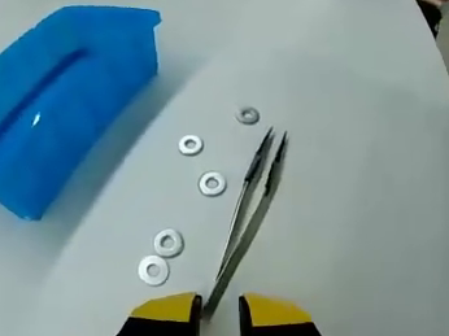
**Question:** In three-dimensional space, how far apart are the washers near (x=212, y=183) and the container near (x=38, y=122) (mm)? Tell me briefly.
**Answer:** 103 millimeters or so.

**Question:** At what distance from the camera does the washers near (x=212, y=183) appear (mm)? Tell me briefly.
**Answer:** Estimated at 159 millimeters.

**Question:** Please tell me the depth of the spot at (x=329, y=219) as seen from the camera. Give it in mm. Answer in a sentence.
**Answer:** Its depth is about 147 millimeters.

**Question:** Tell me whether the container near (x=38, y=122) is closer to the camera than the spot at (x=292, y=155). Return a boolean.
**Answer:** True

